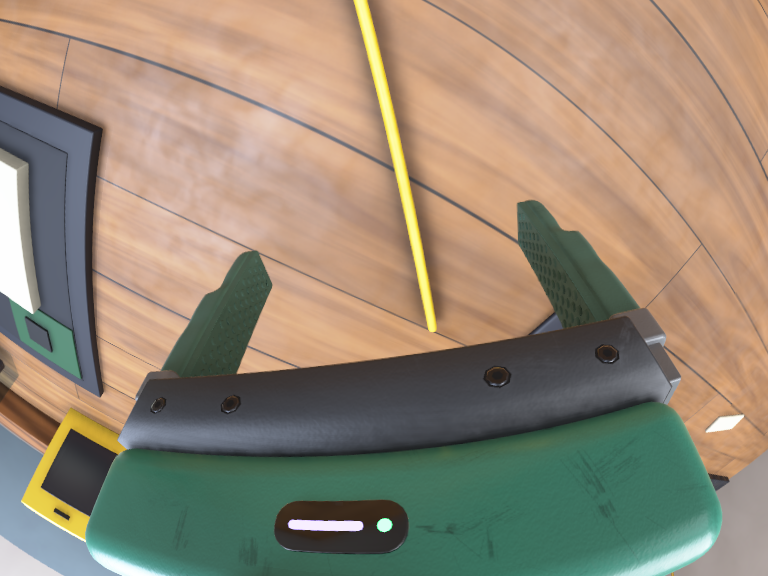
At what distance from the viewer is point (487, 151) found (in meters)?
0.25

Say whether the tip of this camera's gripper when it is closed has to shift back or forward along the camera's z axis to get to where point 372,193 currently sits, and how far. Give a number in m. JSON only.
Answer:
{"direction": "forward", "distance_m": 0.123}

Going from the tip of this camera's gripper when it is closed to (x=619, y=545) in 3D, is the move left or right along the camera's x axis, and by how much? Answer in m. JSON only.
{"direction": "right", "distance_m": 0.028}

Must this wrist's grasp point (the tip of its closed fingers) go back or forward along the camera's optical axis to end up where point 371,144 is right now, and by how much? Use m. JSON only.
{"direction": "forward", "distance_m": 0.100}

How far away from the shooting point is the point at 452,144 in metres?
0.25

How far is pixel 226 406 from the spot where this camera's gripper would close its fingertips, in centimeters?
10.1

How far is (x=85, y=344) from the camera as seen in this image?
37.4cm

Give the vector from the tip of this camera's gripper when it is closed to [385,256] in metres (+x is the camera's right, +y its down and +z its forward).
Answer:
(0.000, -0.008, 0.155)

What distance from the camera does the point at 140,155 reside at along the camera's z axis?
9.89 inches

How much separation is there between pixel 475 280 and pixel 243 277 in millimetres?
227

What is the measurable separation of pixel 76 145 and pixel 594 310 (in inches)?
14.95

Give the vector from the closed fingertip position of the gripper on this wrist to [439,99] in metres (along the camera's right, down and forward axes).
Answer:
(0.038, -0.114, 0.079)

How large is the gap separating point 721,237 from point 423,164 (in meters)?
0.34

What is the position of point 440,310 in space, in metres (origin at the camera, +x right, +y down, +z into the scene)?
(0.053, 0.021, 0.339)

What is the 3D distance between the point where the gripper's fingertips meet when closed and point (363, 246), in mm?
152

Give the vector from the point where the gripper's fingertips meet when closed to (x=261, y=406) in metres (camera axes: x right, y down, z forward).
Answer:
(-0.024, 0.040, -0.088)

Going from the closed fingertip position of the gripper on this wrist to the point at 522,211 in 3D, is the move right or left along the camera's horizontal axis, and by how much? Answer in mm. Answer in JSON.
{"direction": "right", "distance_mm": 52}

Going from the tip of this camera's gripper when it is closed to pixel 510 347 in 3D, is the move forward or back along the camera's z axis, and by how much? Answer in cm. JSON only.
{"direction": "back", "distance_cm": 8.9}

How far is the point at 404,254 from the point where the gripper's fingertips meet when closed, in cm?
15.5

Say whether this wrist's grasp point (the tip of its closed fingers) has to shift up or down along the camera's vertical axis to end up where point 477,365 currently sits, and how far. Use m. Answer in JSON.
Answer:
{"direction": "down", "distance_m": 0.032}
